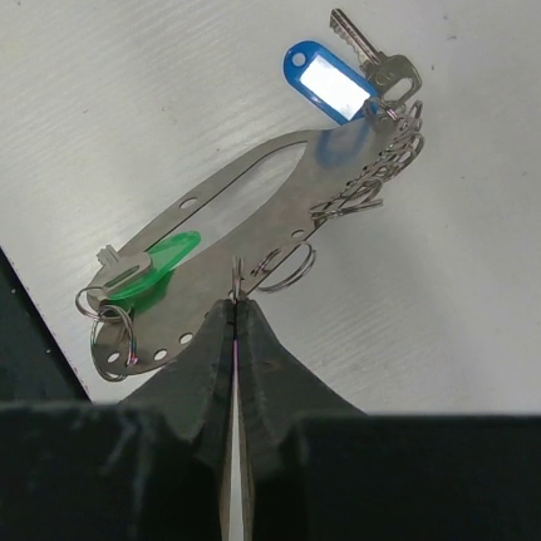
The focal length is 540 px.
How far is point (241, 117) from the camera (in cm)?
25.3
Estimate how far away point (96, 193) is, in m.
0.263
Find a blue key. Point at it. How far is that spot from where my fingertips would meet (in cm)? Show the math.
Where the fingertips would meet: at (235, 314), depth ~ 14.9 cm
Blue key: at (334, 87), depth ~ 24.6 cm
Ahead = object depth - fingertip depth = 24.6 - 14.9 = 9.7 cm
Right of the fingertips ~ 4.4 cm
Down from the fingertips ~ -9.2 cm
Total distance = sqrt(ahead**2 + right**2 + down**2) = sqrt(9.7**2 + 4.4**2 + (-9.2)**2) = 14.1 cm
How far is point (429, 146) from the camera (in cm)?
24.7
